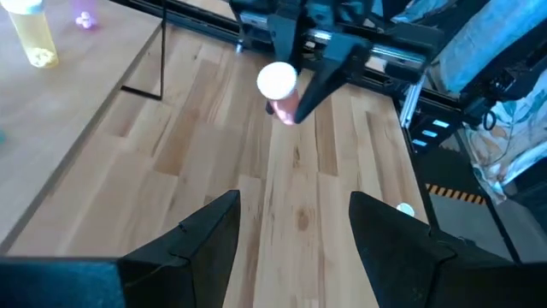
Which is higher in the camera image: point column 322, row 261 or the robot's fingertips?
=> The robot's fingertips.
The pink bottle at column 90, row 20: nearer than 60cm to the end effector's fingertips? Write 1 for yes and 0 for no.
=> 1
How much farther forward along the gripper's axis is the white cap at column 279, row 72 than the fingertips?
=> ~0.104m.
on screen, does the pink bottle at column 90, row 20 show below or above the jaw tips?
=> Above.
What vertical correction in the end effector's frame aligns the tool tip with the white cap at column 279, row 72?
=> 0.044m up.
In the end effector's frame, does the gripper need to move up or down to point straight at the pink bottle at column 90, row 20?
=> Up.
